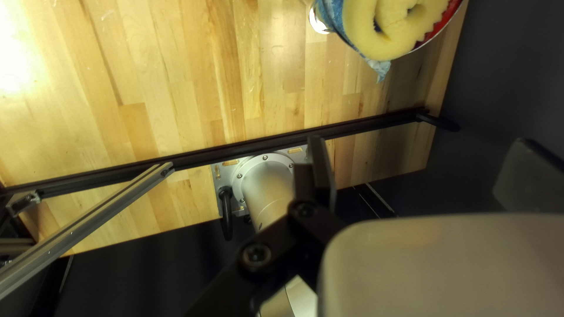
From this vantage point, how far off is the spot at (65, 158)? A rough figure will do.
45 centimetres
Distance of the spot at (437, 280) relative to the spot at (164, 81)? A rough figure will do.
45 centimetres
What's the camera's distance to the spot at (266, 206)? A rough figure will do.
44 centimetres
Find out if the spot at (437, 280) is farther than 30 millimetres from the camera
yep
